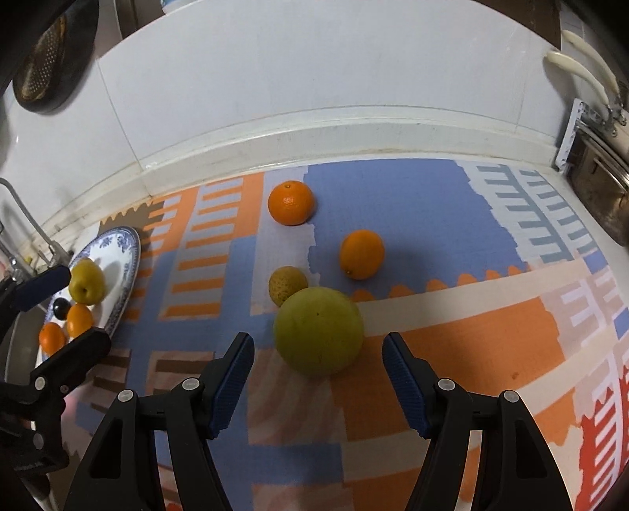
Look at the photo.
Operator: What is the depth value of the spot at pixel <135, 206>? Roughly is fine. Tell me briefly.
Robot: The depth of the spot at pixel <135, 206> is 11in.
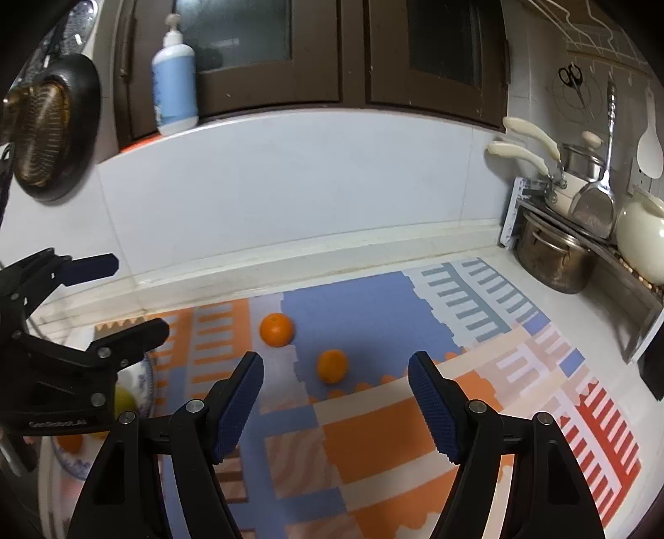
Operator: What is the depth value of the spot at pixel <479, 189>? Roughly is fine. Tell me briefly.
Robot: The depth of the spot at pixel <479, 189> is 16in.
